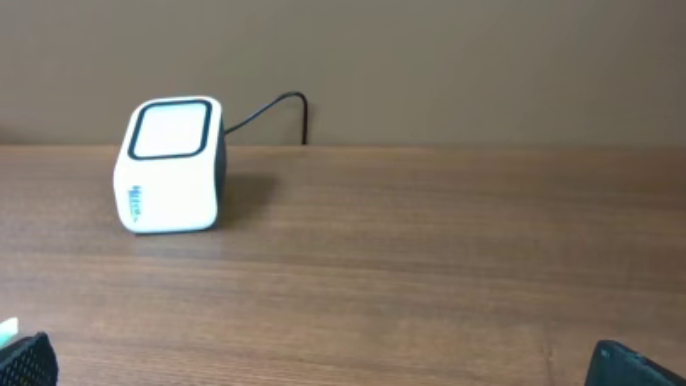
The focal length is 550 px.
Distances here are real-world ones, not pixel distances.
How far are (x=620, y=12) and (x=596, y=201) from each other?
18.9 centimetres

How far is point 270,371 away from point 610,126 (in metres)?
0.452

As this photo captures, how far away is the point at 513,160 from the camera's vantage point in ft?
1.917

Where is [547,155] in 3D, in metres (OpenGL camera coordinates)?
(0.215, 0.040, -0.588)

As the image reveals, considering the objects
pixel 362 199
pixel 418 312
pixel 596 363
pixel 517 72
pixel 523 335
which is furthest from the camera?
pixel 517 72

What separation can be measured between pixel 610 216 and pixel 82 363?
427 millimetres

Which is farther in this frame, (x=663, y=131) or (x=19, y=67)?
(x=19, y=67)

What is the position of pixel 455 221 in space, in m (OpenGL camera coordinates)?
(0.098, -0.024, -0.486)

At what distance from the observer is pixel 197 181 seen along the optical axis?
1.542 ft

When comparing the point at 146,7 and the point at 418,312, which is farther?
the point at 146,7

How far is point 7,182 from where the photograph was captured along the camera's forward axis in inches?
23.66

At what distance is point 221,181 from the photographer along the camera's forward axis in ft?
1.687

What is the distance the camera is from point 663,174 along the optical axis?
54.3 centimetres

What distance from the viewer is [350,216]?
500 millimetres

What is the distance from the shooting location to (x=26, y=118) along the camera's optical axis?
0.684 m

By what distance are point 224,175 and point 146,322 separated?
0.631ft

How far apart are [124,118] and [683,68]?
24.41 inches

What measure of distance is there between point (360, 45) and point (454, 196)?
19.1cm

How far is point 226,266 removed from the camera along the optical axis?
443 mm

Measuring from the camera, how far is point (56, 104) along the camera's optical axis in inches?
26.30

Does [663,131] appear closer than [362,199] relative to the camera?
No

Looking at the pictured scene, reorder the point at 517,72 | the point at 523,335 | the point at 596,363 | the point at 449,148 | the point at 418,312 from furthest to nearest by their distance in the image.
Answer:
the point at 449,148 → the point at 517,72 → the point at 418,312 → the point at 523,335 → the point at 596,363

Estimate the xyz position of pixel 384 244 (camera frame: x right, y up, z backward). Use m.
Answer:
(0.034, -0.042, -0.462)
